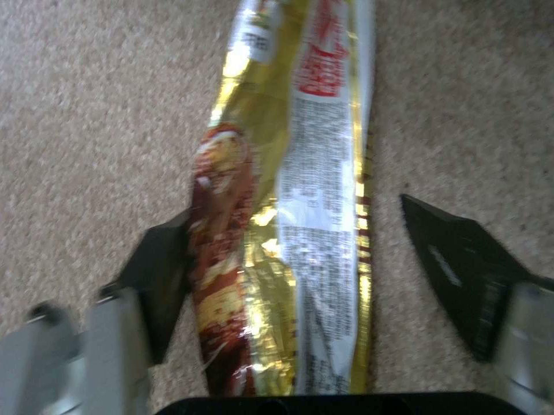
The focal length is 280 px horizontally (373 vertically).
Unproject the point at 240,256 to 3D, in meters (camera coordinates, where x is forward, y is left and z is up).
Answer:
(0.112, 0.015, -0.015)

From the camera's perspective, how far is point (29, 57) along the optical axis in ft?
0.557

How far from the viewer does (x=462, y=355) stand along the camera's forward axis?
107 mm

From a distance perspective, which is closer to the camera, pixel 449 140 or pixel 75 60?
pixel 449 140

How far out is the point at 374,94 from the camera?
13.3cm

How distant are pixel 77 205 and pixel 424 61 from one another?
0.600 feet

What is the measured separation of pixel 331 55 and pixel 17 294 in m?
0.176

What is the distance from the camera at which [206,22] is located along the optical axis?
0.516 ft

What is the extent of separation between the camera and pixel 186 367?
12.1 cm

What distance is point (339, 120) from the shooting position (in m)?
0.122

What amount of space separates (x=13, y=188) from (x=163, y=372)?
0.386 ft

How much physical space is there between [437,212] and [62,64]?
210 mm

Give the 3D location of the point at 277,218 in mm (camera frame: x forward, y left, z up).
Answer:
(116, 0, -3)

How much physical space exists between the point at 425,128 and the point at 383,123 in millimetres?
18

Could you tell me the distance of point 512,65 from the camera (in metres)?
0.127

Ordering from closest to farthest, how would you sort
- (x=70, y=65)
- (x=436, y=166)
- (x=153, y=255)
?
(x=153, y=255) → (x=436, y=166) → (x=70, y=65)

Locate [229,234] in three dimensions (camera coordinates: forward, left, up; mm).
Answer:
(114, 20, -8)

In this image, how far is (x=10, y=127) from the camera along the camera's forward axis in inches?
6.33

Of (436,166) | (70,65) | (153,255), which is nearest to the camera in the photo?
(153,255)

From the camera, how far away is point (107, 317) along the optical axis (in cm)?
7.4

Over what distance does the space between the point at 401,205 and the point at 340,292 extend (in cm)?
4.1

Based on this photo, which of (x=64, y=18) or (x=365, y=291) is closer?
(x=365, y=291)
